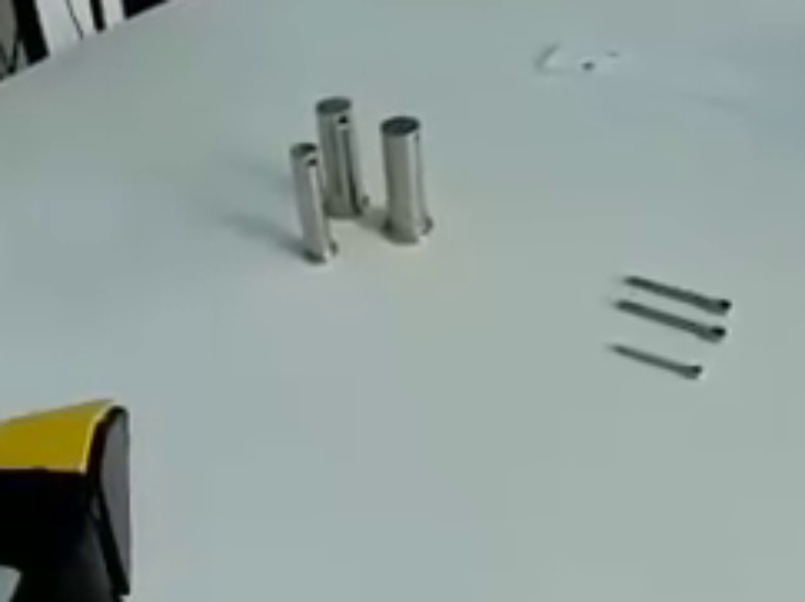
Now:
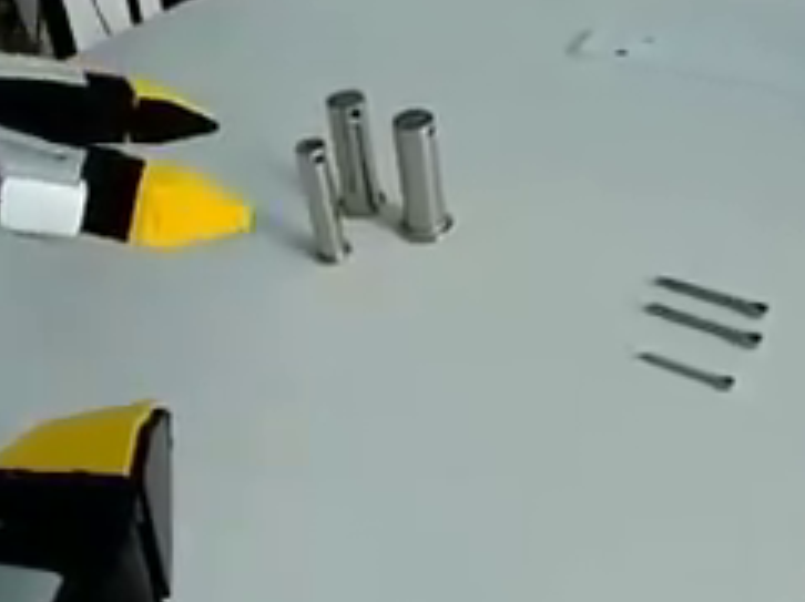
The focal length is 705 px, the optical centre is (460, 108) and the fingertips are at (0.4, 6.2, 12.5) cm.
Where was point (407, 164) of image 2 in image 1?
[393, 169]
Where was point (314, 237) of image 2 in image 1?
[303, 238]
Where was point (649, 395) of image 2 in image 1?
[620, 388]
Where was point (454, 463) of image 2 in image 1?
[443, 447]
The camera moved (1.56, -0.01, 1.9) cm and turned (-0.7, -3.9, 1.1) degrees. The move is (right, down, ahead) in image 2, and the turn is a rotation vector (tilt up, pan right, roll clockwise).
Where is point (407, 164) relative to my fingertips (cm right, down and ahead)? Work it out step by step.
Same point in image 1: (393, 169)
Lens distortion: small
With the camera's turn undone = (393, 169) rotated by (0.7, 3.9, -1.1) degrees = (442, 161)
Disparity in x = 442 - 407 = 35 px
Pixels from centre = 442 - 460 = -18 px
Depth = (focal length × move right - pixels from centre × move ahead) / disparity = (705 × 1.56 - (-18) × 1.9) / 35 = (1099.8 - (-34.2)) / 35 = 1134 / 35 = 32.4 cm
Right of the camera = (x - centre x) × depth / focal length = (407 - 460) × 32.4 / 705 = -2.4 cm
Down from the camera = (y - centre y) × depth / focal length = (164 - 108) × 32.4 / 705 = 2.6 cm
From the fingertips = (right, down, depth) - fingertips = (-2.4, 2.6, 32.4) - (0.4, 6.2, 12.5) = (-2.8, -3.6, 19.9) cm
Would closing now pinch that exact spot? no
